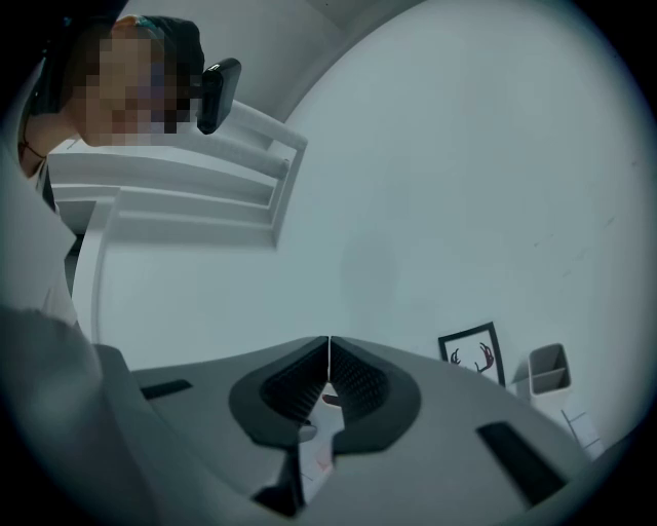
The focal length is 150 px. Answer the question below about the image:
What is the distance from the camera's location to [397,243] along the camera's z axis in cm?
44.0

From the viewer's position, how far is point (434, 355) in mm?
348

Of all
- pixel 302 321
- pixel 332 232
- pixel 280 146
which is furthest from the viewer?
pixel 280 146

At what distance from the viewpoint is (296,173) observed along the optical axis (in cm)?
76.4

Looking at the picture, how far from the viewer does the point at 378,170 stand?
479 millimetres

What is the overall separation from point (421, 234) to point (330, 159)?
502 millimetres

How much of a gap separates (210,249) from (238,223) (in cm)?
22.8

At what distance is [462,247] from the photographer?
0.326m

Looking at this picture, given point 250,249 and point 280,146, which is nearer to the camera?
point 250,249

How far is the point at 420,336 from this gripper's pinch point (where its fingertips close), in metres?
0.419

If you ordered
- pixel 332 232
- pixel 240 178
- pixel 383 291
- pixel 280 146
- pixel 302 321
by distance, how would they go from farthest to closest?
pixel 280 146, pixel 240 178, pixel 302 321, pixel 332 232, pixel 383 291

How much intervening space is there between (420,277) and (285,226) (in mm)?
676

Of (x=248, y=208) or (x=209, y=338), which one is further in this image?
(x=248, y=208)

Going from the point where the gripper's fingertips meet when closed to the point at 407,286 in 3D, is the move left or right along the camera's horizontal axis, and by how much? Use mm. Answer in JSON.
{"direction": "right", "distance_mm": 229}

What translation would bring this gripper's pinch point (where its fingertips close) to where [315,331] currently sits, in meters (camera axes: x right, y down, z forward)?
(-0.055, 0.264, 0.536)

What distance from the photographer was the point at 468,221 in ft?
1.026

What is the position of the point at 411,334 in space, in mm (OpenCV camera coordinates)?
(238, 221, 400)

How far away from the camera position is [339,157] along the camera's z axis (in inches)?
23.23

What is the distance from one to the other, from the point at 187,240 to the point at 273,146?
88.9 centimetres

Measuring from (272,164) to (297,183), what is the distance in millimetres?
201

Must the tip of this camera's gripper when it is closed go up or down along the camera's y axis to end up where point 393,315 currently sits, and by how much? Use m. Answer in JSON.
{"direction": "down", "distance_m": 0.121}

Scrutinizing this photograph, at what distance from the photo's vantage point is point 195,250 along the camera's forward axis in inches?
22.69

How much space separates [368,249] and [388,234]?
0.270 feet

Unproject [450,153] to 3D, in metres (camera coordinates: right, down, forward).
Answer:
(0.341, -0.299, 0.326)

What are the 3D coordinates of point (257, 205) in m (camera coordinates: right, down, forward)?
(-0.473, -0.344, 0.933)

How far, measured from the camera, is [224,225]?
0.730m
